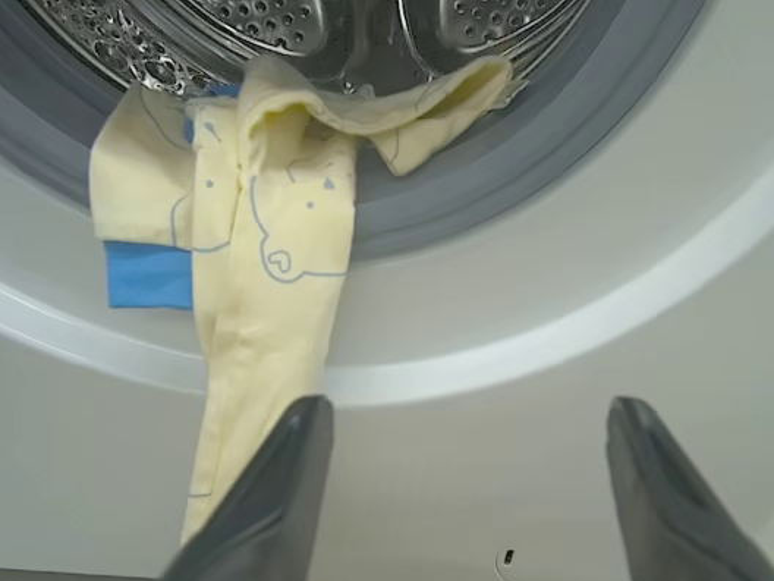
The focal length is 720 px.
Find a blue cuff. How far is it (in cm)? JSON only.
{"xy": [147, 267], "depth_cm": 30.5}
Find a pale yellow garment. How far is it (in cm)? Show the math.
Location: (244, 201)
Opposite edges: (96, 140), (338, 296)
Size in the image = sqrt((338 - 96)^2 + (296 - 140)^2) = 288 px
Actual size ≈ 12.0 cm
Distance = focal length * actual size / size in the image = 720 * 12.0 / 288 = 30.0 cm
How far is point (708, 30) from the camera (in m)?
0.267
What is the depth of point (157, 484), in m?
0.416
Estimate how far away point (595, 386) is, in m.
0.363
